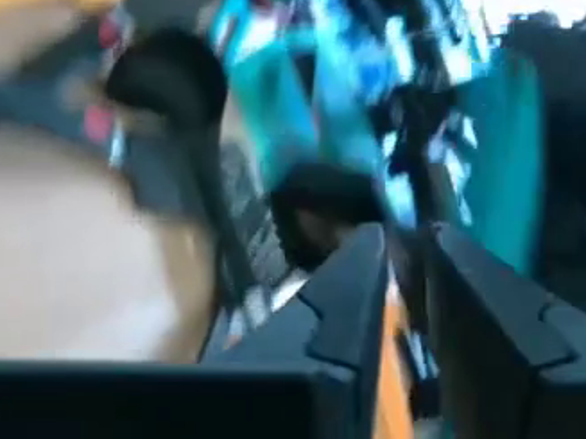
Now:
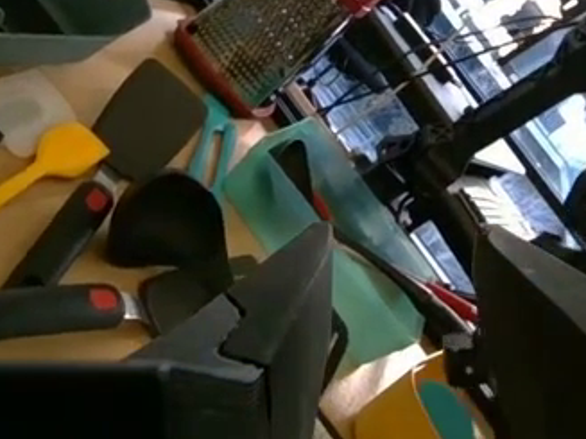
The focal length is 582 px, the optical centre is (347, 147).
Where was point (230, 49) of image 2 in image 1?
out of view
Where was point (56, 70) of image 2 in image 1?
out of view
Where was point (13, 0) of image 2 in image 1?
out of view
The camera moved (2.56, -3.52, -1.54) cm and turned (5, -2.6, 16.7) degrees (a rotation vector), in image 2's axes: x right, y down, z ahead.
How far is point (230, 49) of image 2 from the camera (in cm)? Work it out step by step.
Same point in image 1: out of view, so can't triangulate
Estimated depth ≈ 70.3 cm
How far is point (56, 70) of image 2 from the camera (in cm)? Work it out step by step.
Same point in image 1: out of view, so can't triangulate
Estimated depth ≈ 48.7 cm
